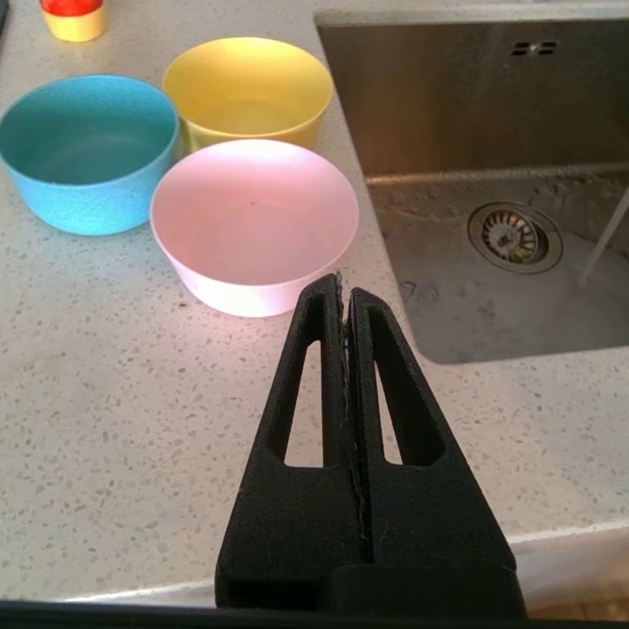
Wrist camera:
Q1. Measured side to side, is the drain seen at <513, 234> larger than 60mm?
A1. yes

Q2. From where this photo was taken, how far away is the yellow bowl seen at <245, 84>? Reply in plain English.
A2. About 451mm.

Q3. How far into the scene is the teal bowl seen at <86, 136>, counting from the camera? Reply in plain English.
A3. It's 411mm away.

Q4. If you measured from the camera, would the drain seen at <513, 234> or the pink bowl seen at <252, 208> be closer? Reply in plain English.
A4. The pink bowl, it seems.

